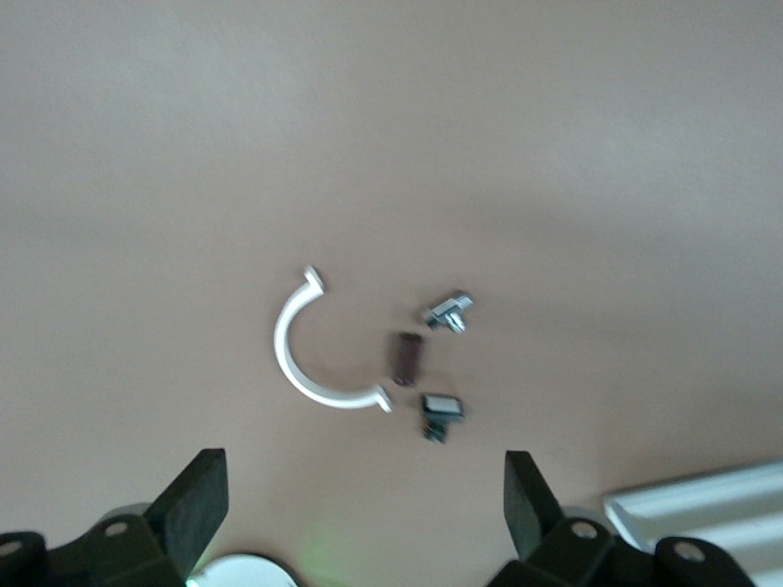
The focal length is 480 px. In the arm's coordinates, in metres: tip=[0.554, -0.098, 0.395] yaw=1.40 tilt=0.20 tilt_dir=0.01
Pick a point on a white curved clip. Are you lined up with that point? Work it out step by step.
White curved clip: at (362, 398)
Spot straight below the gripper: (372, 254)
Gap right in the image ≈ -0.018 m
Gap up in the image ≈ -0.179 m
Image right, in the arm's axes = (cos(yaw), sin(yaw)) = (cos(1.40), sin(1.40)) = (0.170, 0.985)
Image up, in the arm's axes = (-sin(yaw), cos(yaw)) = (-0.985, 0.170)
Move = gap right × image right + gap up × image up = -0.018 × (0.170, 0.985) + (-0.179) × (-0.985, 0.170) = (0.173, -0.048) m
Target = tip + move = (0.554, -0.098) + (0.173, -0.048) = (0.727, -0.146) m
Length of the move = √(0.173² + (-0.048)²) = 0.180 m
Lined up (within 0.02 m)? 0.180 ≥ 0.02, so no
